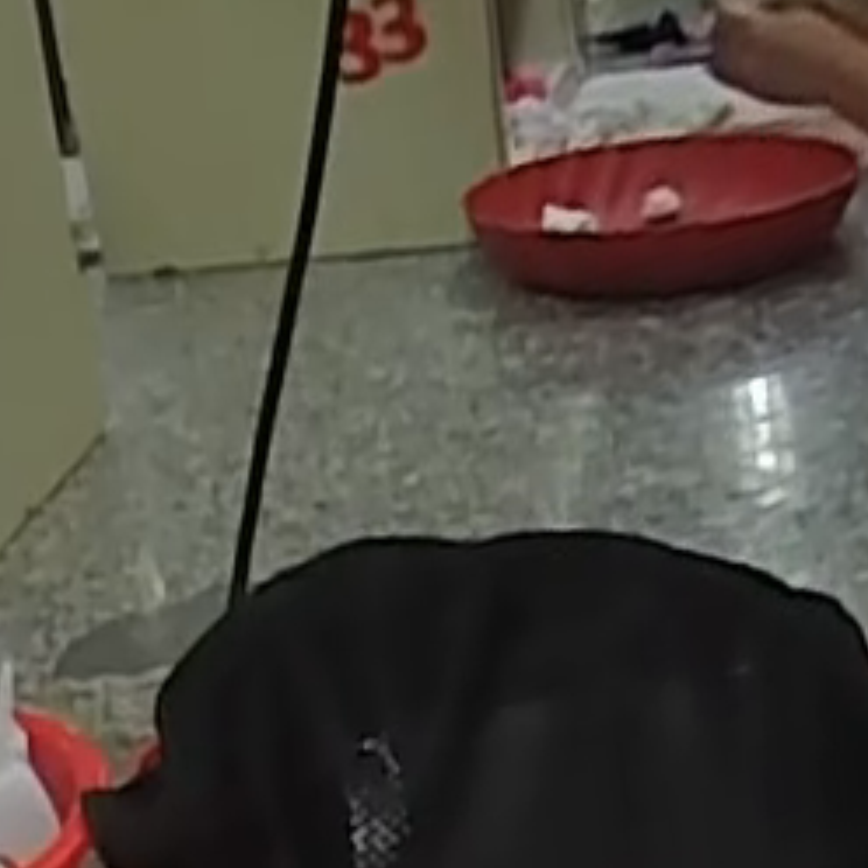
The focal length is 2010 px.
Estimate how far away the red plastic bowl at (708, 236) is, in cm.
124.3
